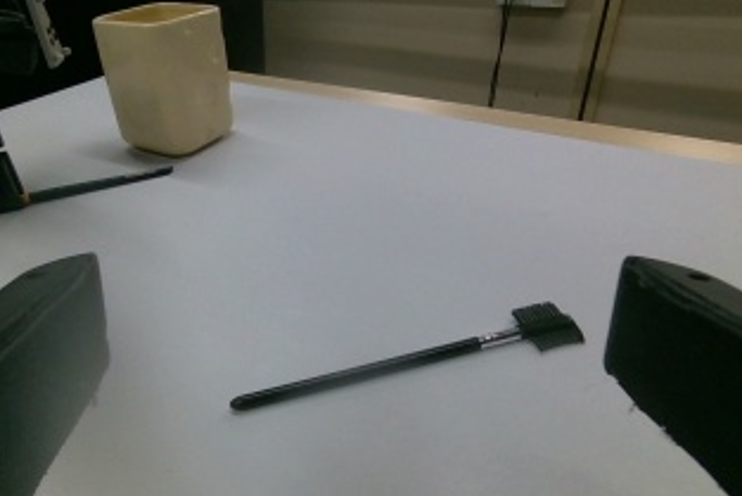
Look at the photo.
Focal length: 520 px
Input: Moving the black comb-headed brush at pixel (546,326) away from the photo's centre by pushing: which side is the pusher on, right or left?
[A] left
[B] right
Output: [A] left
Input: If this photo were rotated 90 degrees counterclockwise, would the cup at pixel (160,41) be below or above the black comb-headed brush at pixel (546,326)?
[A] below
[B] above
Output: [A] below
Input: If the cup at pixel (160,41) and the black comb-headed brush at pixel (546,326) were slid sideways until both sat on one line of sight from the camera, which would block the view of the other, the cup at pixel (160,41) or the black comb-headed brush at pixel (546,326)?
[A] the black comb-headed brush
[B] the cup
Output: [A] the black comb-headed brush
